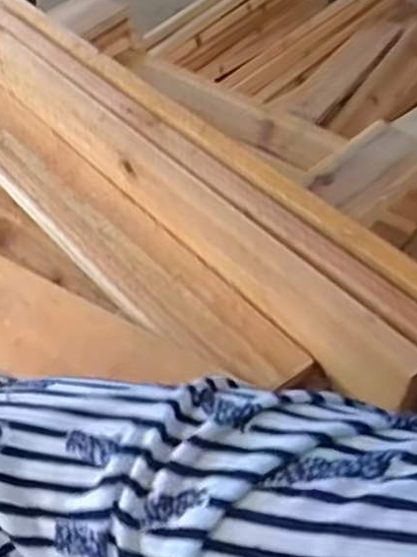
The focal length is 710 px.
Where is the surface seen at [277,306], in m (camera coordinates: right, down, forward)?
(0.043, 0.018, 0.456)

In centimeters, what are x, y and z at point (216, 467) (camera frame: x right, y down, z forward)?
(0.2, 5.9, 22.7)

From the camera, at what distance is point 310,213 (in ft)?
1.538

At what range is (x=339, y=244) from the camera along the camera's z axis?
0.451 m

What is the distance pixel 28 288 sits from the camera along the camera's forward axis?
45.7cm

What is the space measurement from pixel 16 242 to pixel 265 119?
269mm

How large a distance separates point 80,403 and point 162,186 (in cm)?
26.1

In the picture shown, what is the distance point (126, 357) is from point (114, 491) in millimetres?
189

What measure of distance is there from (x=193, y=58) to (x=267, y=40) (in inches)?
6.19

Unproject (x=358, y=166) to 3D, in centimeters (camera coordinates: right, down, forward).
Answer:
(11.9, -8.9, 58.4)

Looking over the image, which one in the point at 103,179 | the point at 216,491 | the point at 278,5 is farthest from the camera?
the point at 278,5

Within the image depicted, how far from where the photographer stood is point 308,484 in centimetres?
21.6

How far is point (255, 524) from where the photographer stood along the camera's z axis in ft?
0.700

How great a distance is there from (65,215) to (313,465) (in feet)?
1.150

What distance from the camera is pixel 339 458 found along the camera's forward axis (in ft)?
0.725

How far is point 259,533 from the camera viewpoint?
0.211 meters

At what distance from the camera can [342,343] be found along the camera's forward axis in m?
0.422

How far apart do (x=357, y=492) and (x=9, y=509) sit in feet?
0.378

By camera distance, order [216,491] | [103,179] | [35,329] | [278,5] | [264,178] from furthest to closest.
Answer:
[278,5] > [103,179] > [264,178] > [35,329] > [216,491]

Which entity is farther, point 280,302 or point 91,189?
point 91,189

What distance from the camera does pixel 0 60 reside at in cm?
61.3

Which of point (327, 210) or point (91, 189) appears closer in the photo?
point (327, 210)

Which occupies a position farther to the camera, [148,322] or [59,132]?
[59,132]
